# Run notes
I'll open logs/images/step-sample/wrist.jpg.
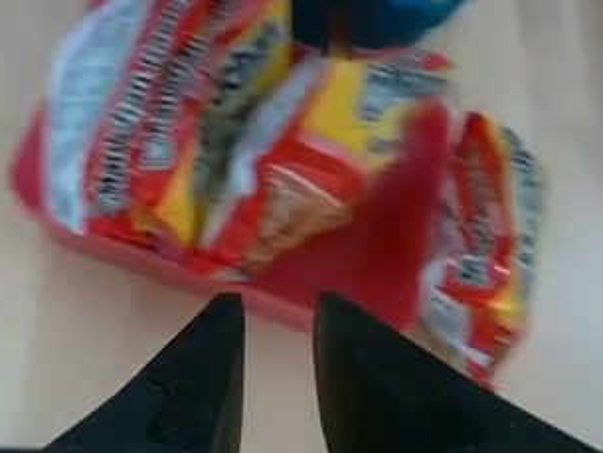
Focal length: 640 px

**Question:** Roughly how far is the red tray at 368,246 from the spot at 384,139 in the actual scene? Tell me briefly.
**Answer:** Around 3.8 inches.

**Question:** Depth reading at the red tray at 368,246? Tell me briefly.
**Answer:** That's 13.5 inches.

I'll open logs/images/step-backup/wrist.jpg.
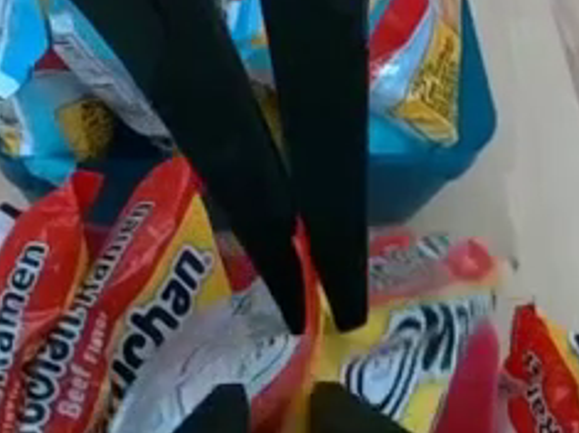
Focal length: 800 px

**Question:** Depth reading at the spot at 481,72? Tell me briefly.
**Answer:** About 12.2 inches from the camera.

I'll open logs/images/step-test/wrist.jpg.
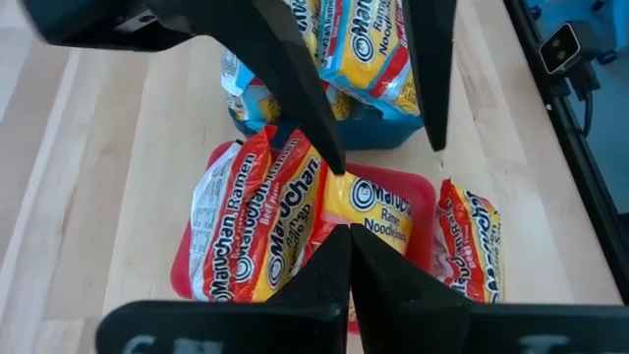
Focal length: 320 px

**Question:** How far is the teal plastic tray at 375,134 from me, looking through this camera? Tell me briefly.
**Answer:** Maybe 12.0 inches.

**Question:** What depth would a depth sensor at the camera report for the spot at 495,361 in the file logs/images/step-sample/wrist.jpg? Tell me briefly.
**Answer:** Around 11.2 inches.

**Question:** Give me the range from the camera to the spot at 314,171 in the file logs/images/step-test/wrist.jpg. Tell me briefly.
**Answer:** I'd say 9.1 inches.

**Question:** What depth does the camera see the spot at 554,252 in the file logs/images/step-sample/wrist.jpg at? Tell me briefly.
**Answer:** Roughly 15.8 inches.

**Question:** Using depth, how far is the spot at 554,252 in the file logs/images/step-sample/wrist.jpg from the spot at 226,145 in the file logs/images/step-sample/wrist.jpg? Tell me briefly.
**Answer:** That's roughly 9.1 inches.

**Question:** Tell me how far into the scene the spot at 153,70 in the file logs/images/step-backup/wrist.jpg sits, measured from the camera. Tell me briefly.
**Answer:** 3.7 inches from the camera.

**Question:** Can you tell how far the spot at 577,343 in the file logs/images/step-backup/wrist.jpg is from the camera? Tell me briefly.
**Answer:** The spot at 577,343 in the file logs/images/step-backup/wrist.jpg sits about 9.9 inches away.

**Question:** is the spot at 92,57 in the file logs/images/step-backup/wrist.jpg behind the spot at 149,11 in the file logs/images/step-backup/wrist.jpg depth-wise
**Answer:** yes

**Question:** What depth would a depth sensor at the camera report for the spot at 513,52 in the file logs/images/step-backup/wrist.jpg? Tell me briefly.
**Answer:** Somewhere near 16.1 inches.

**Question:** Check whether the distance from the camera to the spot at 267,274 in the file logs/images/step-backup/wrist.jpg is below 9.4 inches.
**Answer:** yes

